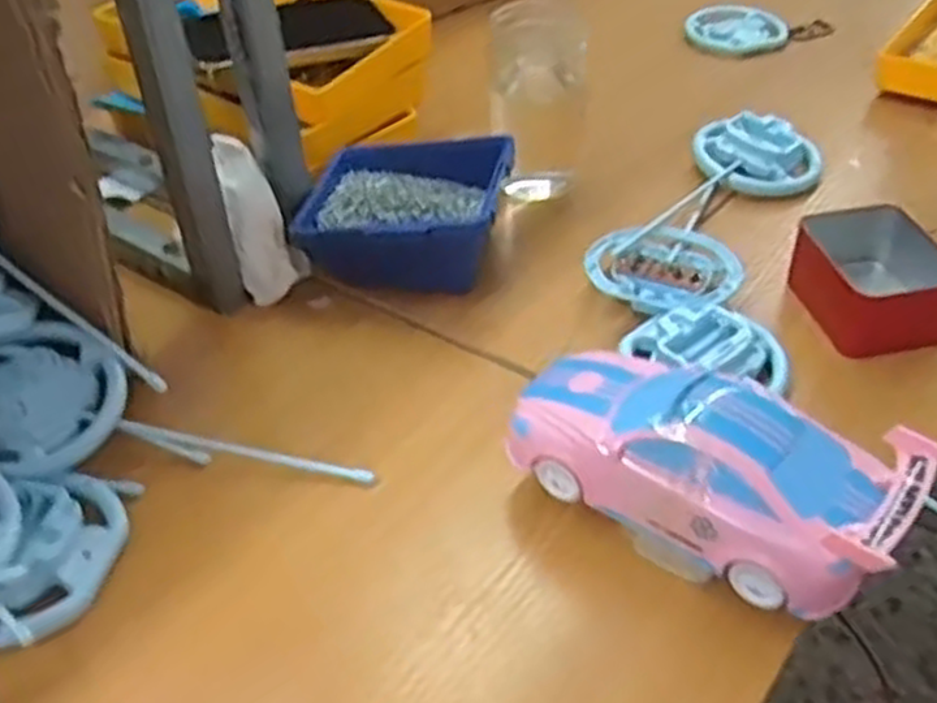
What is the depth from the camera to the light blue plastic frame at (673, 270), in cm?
63.2
